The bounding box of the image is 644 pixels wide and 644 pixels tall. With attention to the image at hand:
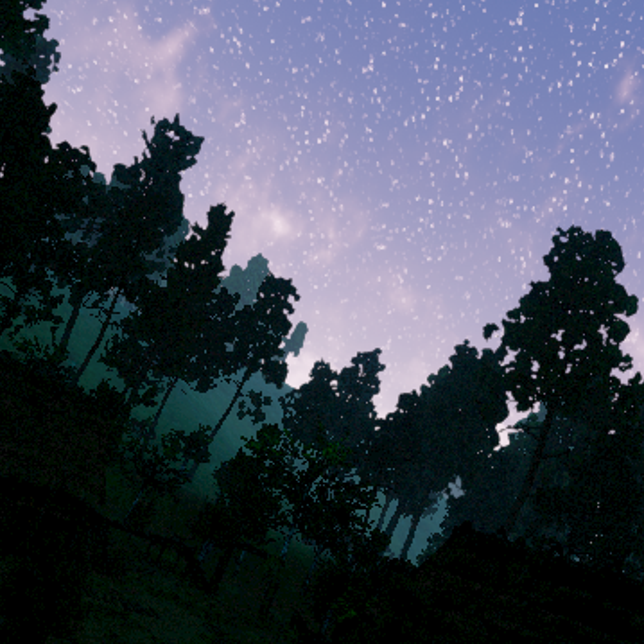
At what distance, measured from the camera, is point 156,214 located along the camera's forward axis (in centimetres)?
6788

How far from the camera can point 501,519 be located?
75312 millimetres

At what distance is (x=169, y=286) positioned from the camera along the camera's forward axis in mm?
66544

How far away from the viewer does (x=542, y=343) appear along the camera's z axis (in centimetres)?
7296

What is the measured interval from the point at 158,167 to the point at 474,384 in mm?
52925

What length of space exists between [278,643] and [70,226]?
6255cm

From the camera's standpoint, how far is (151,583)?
93.2 ft

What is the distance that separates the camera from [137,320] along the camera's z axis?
64.5 m

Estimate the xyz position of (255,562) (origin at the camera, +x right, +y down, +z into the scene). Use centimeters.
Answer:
(-672, 2421, 5587)

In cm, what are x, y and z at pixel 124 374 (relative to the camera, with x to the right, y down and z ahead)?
(-2252, 594, 6371)

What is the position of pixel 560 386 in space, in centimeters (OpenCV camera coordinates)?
(2858, 793, 7092)

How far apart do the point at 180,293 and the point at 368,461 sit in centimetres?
3256

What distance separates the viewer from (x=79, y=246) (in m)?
68.2

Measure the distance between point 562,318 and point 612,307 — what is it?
7405mm

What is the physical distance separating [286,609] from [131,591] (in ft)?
68.5

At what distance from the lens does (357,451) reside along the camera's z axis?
7388cm

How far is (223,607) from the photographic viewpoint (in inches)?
1273
